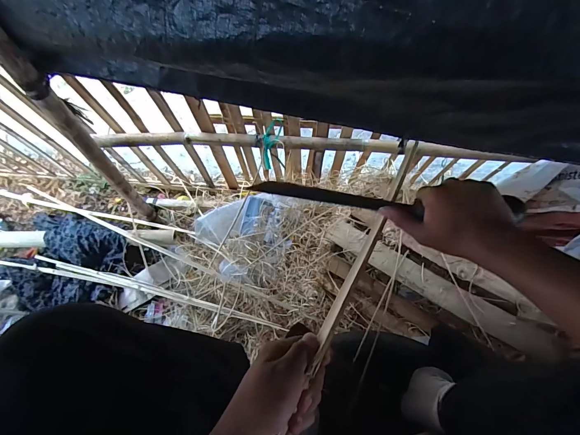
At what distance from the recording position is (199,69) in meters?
0.55

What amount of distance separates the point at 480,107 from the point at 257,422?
670 millimetres

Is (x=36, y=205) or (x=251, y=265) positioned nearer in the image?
(x=251, y=265)

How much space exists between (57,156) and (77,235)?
49.3 cm

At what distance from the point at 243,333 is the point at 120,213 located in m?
0.72

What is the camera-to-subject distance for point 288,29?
1.448ft

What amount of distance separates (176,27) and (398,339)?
2.449 feet

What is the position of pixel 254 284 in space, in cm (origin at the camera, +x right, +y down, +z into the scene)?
(-12.2, 23.0, 109.5)

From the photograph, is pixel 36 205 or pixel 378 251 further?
pixel 36 205

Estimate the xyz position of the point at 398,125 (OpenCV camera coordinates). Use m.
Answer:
(0.240, -0.202, 0.696)

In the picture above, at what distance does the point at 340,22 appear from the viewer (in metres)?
0.42

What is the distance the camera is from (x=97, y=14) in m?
0.52

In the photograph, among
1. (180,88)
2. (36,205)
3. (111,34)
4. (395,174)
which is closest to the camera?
(111,34)

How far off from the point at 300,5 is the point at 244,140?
1.745ft

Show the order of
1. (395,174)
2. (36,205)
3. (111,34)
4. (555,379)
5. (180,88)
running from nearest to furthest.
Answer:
(555,379), (111,34), (180,88), (395,174), (36,205)

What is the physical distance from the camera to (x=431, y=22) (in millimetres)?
387

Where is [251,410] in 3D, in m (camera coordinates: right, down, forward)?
(-0.034, 0.170, 0.278)

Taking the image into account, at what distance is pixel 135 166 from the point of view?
1423 millimetres

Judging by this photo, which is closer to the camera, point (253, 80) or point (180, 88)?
point (253, 80)

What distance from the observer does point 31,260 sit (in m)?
1.17

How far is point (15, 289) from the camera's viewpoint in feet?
3.49

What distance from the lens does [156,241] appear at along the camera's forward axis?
3.944 feet

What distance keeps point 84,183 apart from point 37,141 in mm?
282
